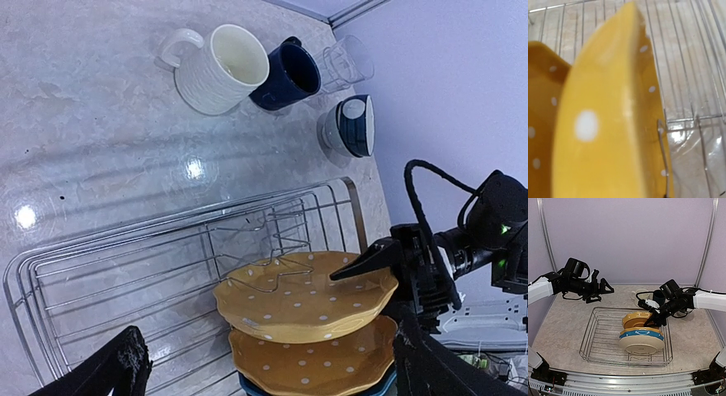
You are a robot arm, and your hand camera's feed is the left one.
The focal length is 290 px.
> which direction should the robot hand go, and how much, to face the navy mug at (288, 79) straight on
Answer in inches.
Approximately 1.3 in to the right and 2.7 in up.
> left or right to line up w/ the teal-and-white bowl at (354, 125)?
I'd say right.
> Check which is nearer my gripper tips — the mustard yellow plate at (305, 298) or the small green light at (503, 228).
The mustard yellow plate is nearest.
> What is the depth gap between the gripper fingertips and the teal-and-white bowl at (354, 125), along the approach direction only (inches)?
Close to 16.0 in.
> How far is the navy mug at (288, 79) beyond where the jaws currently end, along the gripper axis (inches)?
13.6 in forward.
